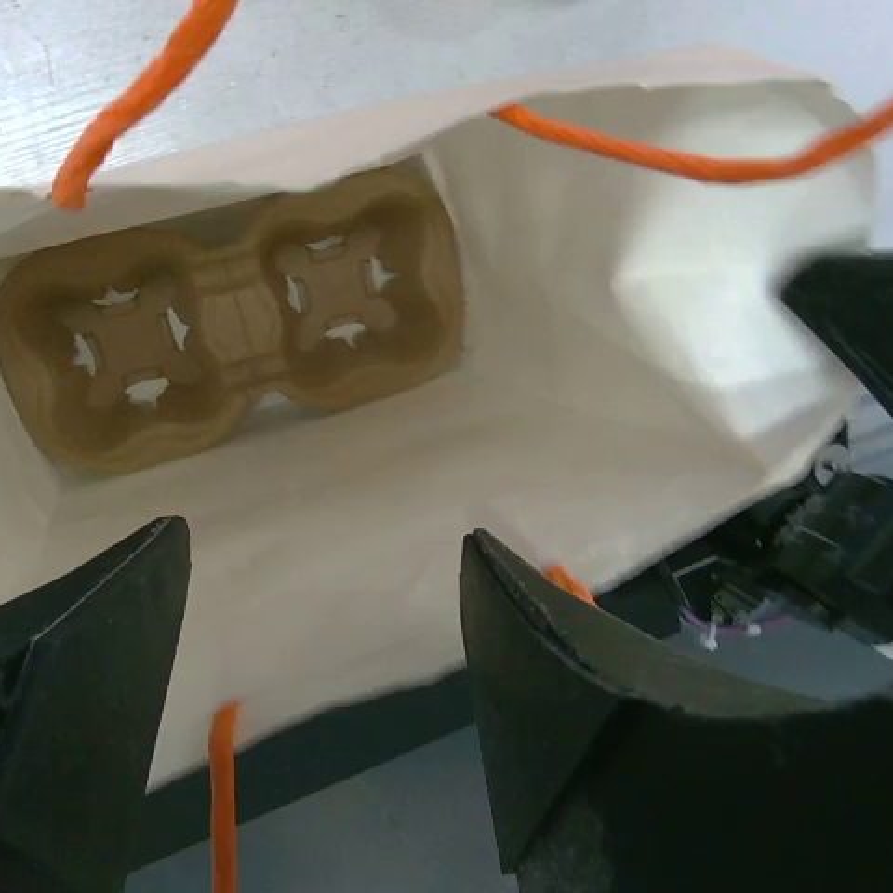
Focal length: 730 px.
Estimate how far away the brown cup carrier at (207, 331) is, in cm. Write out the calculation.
True size: about 21.8 cm
Edge pixels: (5, 380), (457, 271)
Apparent size = sqrt((457 - 5)^2 + (380 - 271)^2) = 465 px
Distance from the camera = focal length * true size / apparent size = 730 * 21.8 / 465 = 34.2 cm
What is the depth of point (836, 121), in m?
0.152
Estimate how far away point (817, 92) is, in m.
0.147
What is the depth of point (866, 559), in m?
0.358
